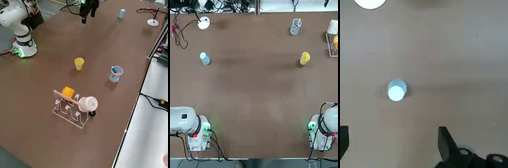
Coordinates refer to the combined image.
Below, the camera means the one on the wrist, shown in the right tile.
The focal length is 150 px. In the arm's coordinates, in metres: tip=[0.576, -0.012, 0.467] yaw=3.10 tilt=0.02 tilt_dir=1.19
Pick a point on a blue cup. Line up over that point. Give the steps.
Blue cup: pixel (396, 90)
Going straight down, the gripper lands at: (402, 75)
Gap right in the image ≈ -0.022 m
Gap up in the image ≈ -0.047 m
Image right, in the arm's axes = (cos(yaw), sin(yaw)) = (cos(3.10), sin(3.10)) = (-0.999, 0.042)
Image up, in the arm's axes = (-sin(yaw), cos(yaw)) = (-0.042, -0.999)
Move = gap right × image right + gap up × image up = -0.022 × (-0.999, 0.042) + (-0.047) × (-0.042, -0.999) = (0.024, 0.046) m
Goal = tip + move = (0.576, -0.012) + (0.024, 0.046) = (0.600, 0.034) m
Length of the move = √(0.024² + 0.046²) = 0.052 m
Lined up before the move (within 0.02 m)? 0.052 ≥ 0.02, so no
